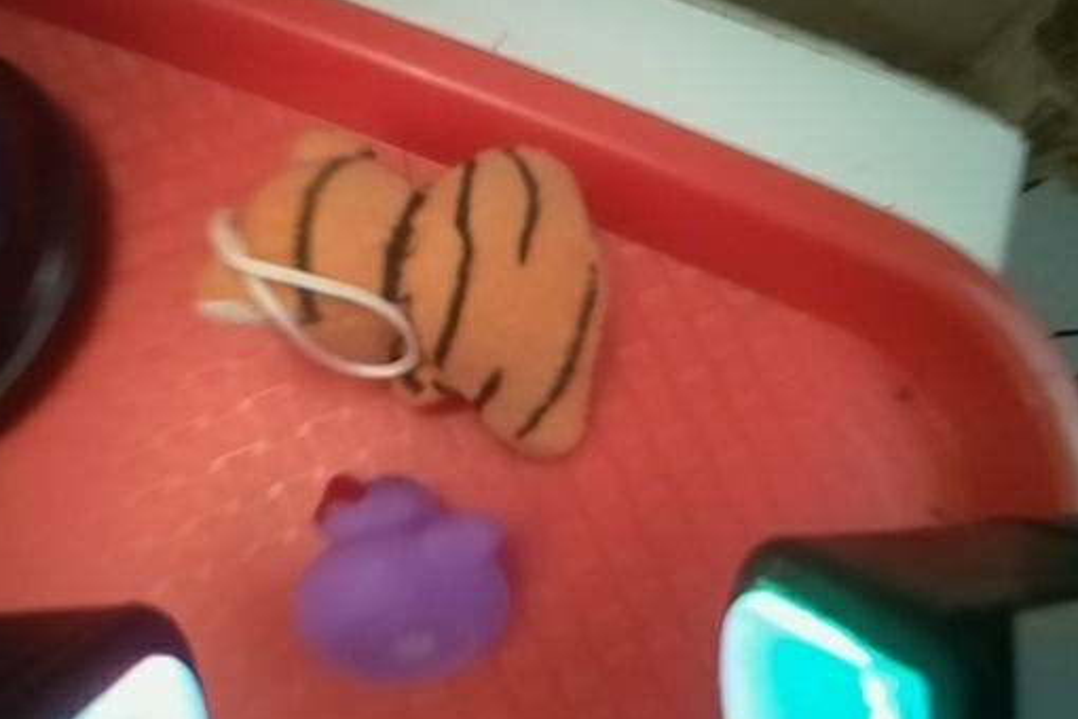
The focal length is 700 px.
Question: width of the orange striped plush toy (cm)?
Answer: Around 3.6 cm

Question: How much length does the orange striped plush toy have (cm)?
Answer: Around 5.2 cm

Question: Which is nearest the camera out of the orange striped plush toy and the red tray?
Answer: The orange striped plush toy

